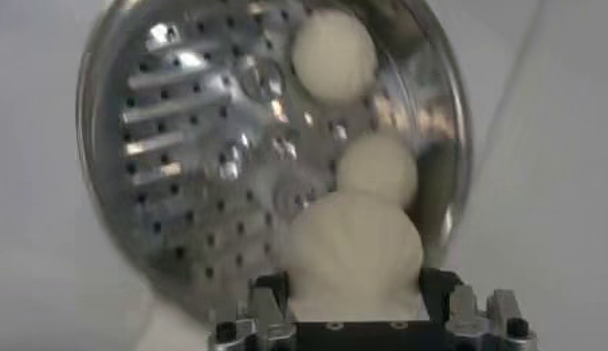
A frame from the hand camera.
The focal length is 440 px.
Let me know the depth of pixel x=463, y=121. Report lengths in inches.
Close to 15.1 inches.
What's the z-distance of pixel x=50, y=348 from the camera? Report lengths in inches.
The camera is 17.2 inches from pixel x=50, y=348.
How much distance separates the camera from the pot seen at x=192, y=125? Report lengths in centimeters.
Maybe 35.3 centimeters.
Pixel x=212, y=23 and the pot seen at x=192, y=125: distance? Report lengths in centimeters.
8.6 centimeters or so.
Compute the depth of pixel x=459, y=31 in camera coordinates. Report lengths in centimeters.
Looks like 66.4 centimeters.
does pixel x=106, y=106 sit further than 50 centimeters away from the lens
no
